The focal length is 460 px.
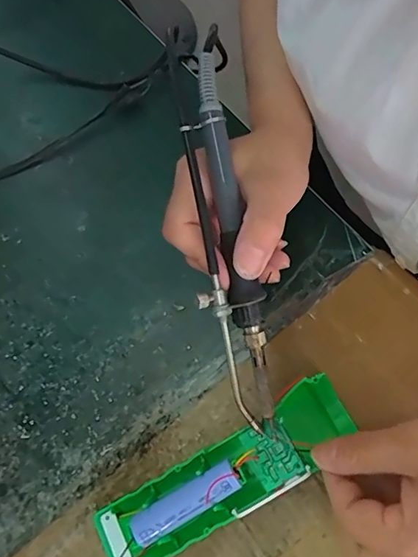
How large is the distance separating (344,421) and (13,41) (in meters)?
0.443

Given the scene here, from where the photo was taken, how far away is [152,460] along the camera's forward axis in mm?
296

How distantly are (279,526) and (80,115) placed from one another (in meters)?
0.338

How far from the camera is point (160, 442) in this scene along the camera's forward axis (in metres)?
0.299

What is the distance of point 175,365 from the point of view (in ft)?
1.055

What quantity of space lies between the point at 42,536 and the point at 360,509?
0.194 meters

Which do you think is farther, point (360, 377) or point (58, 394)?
point (58, 394)

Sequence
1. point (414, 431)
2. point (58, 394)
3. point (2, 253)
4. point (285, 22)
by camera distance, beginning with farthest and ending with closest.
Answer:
point (2, 253) → point (58, 394) → point (285, 22) → point (414, 431)

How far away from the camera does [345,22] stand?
0.724 ft

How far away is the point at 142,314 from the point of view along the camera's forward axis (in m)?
0.335

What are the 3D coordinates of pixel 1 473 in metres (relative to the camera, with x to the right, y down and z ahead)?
(-0.133, 0.126, 0.311)

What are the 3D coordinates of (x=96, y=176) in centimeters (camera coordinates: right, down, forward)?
(-9.1, -8.4, 38.6)

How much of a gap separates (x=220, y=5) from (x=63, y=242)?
1053 mm

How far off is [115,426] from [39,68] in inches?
11.41

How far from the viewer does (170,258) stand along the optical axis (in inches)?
13.68

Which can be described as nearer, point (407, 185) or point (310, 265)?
point (407, 185)

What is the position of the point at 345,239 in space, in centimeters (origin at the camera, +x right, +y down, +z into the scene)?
(10.1, -2.8, 32.8)

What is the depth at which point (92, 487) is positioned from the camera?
11.67 inches

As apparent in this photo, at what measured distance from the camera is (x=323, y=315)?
0.309 m

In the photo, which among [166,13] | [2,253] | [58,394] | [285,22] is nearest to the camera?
[285,22]

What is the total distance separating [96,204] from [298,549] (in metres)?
0.282

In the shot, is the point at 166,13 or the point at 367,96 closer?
the point at 367,96

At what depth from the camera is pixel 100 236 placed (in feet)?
1.183
